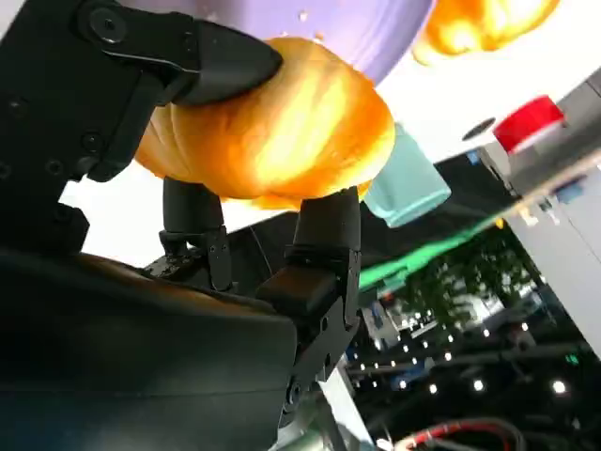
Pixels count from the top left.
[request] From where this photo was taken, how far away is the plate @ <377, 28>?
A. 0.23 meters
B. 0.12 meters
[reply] A.
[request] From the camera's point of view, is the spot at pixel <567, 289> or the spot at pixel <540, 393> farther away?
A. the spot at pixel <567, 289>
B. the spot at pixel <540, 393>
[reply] B.
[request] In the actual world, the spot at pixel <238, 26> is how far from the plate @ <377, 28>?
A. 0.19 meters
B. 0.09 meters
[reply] B.
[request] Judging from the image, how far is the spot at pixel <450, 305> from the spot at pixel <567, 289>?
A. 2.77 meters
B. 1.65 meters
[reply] B.
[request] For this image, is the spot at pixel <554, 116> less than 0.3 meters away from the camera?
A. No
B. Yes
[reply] A.
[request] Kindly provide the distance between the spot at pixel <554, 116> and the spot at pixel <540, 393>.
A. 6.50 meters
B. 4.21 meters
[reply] B.
